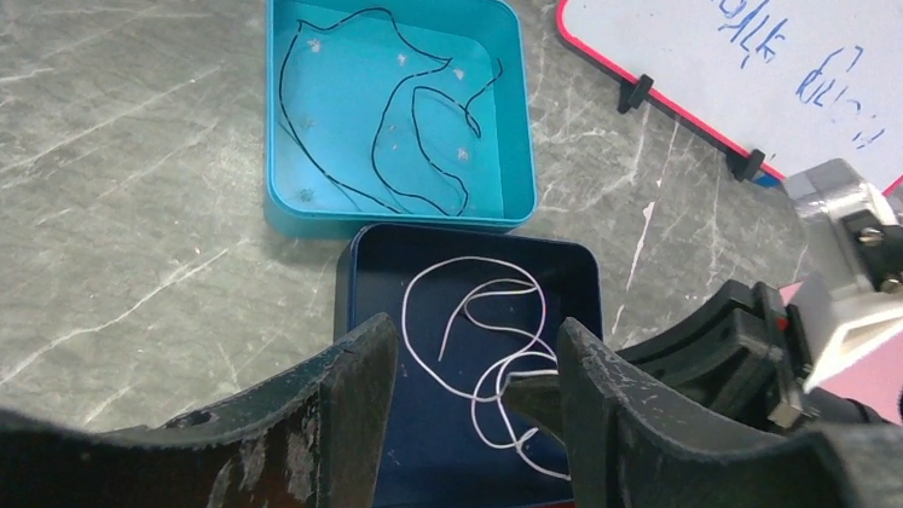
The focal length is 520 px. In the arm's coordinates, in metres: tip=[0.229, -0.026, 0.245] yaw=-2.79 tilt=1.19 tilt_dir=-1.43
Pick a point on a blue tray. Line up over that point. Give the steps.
Blue tray: pixel (447, 478)
Going straight down, the gripper lands at: (332, 365)
Gap right in the image ≈ 0.086 m
Gap up in the image ≈ -0.076 m
Image right, in the arm's axes = (cos(yaw), sin(yaw)) = (cos(-2.79), sin(-2.79)) = (-0.939, -0.344)
Image up, in the arm's axes = (-sin(yaw), cos(yaw)) = (0.344, -0.939)
Move = gap right * image right + gap up * image up = 0.086 * (-0.939, -0.344) + (-0.076) * (0.344, -0.939) = (-0.107, 0.042) m
Target = tip + move = (0.229, -0.026) + (-0.107, 0.042) = (0.122, 0.016) m
Distance to move = sqrt((-0.107)^2 + 0.042^2) = 0.115 m
Already lined up (within 0.02 m)? 0.115 >= 0.02, so no
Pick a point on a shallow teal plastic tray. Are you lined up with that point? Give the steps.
Shallow teal plastic tray: pixel (383, 40)
Going straight down, the gripper lands at: (332, 365)
Gap right in the image ≈ 0.016 m
Gap up in the image ≈ 0.257 m
Image right, in the arm's axes = (cos(yaw), sin(yaw)) = (cos(-2.79), sin(-2.79)) = (-0.939, -0.344)
Image up, in the arm's axes = (-sin(yaw), cos(yaw)) = (0.344, -0.939)
Move = gap right * image right + gap up * image up = 0.016 * (-0.939, -0.344) + 0.257 * (0.344, -0.939) = (0.073, -0.247) m
Target = tip + move = (0.229, -0.026) + (0.073, -0.247) = (0.302, -0.273) m
Distance to move = sqrt(0.073^2 + (-0.247)^2) = 0.258 m
Lined up (within 0.02 m)? 0.258 >= 0.02, so no
